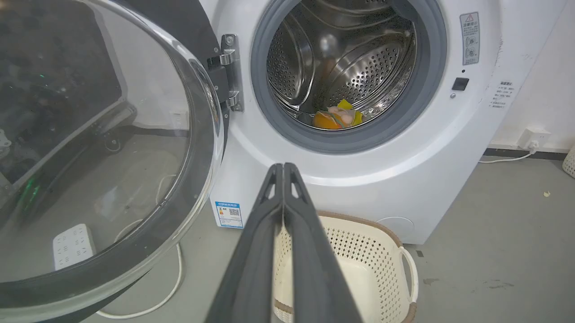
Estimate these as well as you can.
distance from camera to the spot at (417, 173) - 477 millimetres
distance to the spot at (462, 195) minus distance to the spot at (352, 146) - 334 millimetres
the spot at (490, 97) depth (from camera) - 366 millimetres
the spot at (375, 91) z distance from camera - 714 millimetres
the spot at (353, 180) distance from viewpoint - 518 millimetres
